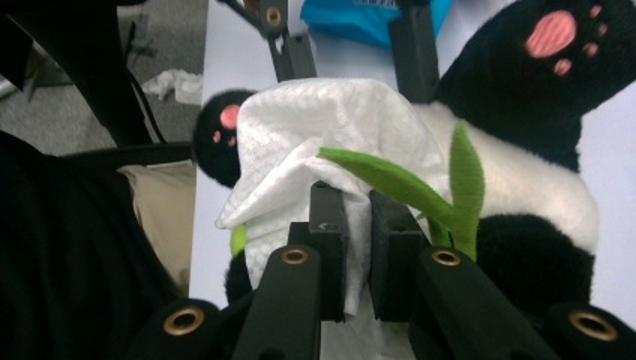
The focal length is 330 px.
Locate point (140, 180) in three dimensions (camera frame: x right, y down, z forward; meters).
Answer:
(-0.190, 0.001, 0.348)

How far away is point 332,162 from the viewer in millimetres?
99

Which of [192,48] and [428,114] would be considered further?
[192,48]

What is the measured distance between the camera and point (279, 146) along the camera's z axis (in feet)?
0.35

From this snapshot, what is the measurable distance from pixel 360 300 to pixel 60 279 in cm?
27.8

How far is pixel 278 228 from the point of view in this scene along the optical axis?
0.11 m

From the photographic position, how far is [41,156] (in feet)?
1.05

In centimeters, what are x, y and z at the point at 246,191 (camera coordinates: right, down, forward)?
(-2.4, 0.4, 11.0)

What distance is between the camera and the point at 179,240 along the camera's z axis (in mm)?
318

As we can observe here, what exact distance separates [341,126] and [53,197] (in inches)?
12.35

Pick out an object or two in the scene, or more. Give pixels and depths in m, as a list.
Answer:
- white tissue (330, 141): 0.099 m

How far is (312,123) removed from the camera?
9.8 cm

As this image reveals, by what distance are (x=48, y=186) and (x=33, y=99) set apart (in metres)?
1.10

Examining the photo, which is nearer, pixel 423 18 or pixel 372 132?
pixel 372 132

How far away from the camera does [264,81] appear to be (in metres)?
0.27

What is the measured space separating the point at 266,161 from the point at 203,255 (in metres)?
0.13

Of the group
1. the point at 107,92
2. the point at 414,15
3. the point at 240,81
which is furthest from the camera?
the point at 107,92

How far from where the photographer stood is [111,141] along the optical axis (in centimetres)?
102.3
